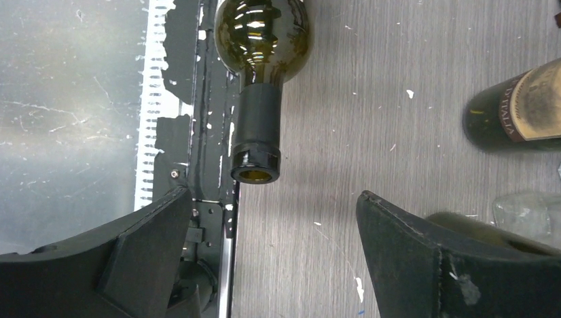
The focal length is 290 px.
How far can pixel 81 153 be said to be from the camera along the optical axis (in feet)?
1.223

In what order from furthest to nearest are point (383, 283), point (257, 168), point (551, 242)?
point (551, 242)
point (257, 168)
point (383, 283)

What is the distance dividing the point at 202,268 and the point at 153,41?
285 mm

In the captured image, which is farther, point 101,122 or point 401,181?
point 101,122

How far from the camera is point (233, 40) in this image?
19.1 cm

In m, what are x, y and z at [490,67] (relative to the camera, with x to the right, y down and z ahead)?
(0.236, -0.103, 0.331)

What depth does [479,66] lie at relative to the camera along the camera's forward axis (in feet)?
1.090

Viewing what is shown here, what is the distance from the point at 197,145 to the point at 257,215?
0.113 meters

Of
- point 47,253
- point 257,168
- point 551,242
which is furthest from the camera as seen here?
point 551,242

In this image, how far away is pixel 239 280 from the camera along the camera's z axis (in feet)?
1.164

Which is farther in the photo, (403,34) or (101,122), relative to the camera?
(101,122)

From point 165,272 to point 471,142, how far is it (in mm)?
337

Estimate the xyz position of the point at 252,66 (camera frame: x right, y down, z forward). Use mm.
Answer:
(-18, -59, 189)

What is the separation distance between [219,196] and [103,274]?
0.934 feet

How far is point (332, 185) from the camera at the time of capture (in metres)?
0.346

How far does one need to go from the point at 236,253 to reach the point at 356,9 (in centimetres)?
32.4

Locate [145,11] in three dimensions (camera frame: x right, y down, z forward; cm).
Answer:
(-17.1, -18.7, 36.8)

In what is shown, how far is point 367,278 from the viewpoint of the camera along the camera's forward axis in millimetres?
341

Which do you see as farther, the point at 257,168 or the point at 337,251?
the point at 337,251

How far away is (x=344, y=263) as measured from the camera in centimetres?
34.4

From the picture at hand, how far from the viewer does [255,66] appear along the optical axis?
0.619 feet

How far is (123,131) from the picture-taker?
14.50 inches

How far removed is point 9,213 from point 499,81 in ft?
2.059
